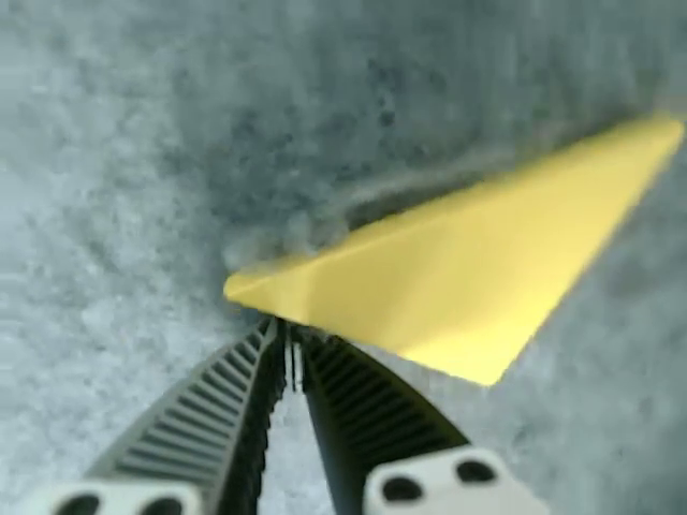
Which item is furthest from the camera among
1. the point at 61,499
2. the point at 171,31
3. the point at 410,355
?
the point at 410,355

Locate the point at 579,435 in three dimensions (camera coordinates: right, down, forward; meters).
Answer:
(0.072, 0.053, 0.150)

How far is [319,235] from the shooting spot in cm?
11.4

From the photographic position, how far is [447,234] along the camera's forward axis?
11.3cm

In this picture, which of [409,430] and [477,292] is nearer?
[409,430]

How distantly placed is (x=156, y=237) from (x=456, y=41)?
79 mm

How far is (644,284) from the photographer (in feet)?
0.414

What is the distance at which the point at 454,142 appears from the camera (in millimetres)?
111

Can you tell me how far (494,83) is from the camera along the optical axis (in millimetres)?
106

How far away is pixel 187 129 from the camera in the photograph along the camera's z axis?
10.2 cm

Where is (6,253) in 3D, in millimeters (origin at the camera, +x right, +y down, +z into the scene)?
(-77, -2, 110)

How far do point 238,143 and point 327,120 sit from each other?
0.78 inches

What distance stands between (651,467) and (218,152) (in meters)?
0.170

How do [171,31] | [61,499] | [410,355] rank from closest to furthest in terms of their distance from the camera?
[61,499] → [171,31] → [410,355]

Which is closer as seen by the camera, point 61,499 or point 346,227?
point 61,499

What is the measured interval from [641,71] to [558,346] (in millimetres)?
70

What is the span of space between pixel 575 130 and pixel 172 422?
0.106m

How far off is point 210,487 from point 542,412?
105 millimetres

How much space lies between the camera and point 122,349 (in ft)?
0.410

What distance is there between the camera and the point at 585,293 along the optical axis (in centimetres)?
12.6

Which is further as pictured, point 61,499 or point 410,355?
point 410,355

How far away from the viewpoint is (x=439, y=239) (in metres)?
0.114

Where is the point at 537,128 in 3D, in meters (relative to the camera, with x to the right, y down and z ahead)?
(0.044, -0.031, 0.111)
